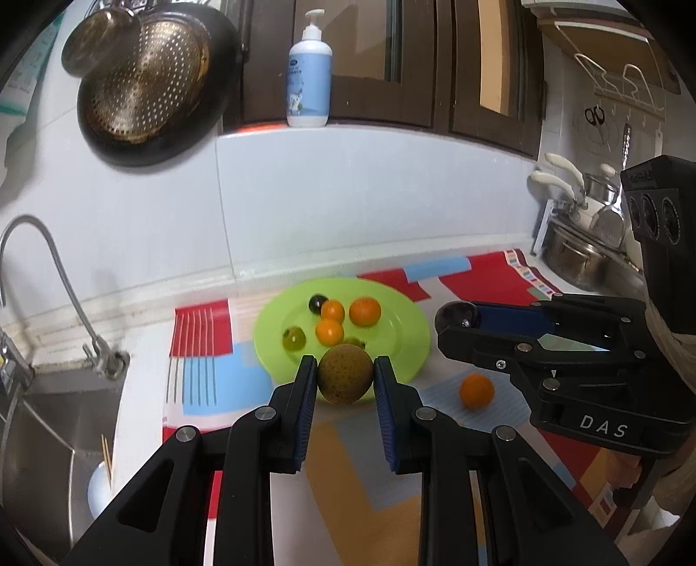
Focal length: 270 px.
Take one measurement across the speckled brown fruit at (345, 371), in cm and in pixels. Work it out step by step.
Real span: about 2.7 cm
Edges: (345, 343), (345, 404)
Span in pixels = 404 - 343 = 61 px
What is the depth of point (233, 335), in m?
0.335
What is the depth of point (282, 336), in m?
0.323
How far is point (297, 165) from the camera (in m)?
0.324
